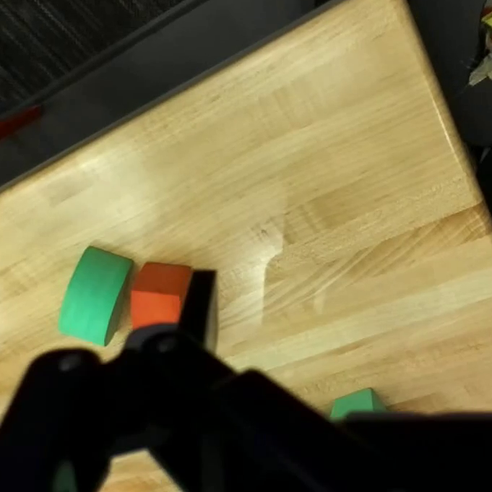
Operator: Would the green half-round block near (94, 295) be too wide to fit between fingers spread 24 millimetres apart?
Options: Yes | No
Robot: Yes
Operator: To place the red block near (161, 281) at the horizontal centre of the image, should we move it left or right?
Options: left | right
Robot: right
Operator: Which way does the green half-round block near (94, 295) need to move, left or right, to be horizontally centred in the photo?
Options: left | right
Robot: right
